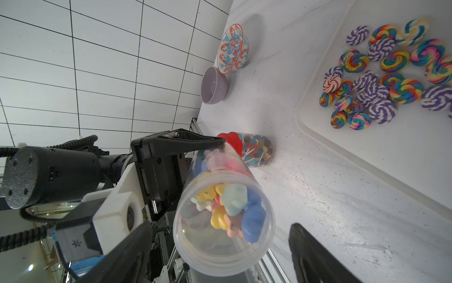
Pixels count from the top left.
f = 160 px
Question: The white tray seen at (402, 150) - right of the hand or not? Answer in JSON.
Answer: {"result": true}

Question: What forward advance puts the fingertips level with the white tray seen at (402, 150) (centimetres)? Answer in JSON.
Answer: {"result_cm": 11.2}

